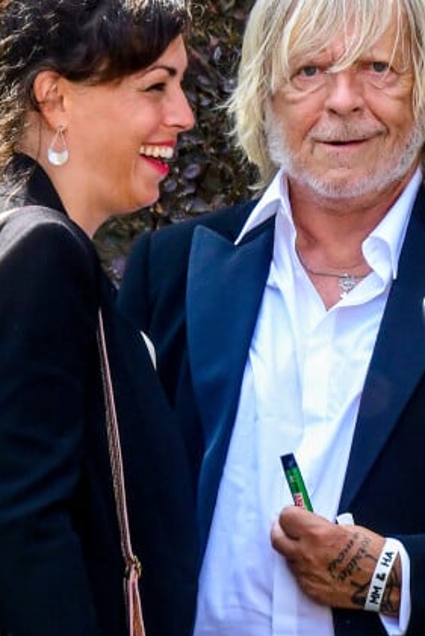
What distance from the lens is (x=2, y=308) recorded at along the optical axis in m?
4.85

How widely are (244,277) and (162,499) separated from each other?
114 cm

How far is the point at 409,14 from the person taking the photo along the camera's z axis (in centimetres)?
624

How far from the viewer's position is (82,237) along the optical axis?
16.6ft

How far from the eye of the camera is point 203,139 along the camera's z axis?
8100mm

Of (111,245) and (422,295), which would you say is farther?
(111,245)

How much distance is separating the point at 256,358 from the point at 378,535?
1.98ft

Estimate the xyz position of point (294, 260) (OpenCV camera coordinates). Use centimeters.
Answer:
(14, -10, 627)

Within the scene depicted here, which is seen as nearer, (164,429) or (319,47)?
(164,429)

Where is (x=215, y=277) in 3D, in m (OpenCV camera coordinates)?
(0.01, -0.07, 6.28)

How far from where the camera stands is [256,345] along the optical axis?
6107 millimetres

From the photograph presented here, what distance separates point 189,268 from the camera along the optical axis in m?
6.37

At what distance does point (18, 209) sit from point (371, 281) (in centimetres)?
112

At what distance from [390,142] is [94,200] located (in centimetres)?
88

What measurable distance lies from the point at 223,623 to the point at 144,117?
2.78 feet

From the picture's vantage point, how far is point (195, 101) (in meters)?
8.07

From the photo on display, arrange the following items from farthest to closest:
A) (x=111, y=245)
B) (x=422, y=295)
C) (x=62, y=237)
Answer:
(x=111, y=245)
(x=422, y=295)
(x=62, y=237)

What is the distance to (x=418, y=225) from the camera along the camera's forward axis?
613 cm

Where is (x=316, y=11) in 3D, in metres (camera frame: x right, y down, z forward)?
(0.18, -0.52, 6.18)

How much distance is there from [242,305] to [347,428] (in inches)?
16.2

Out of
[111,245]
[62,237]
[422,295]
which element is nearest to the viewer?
[62,237]

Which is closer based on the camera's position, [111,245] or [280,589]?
[280,589]

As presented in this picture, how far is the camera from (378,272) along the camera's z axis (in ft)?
19.8
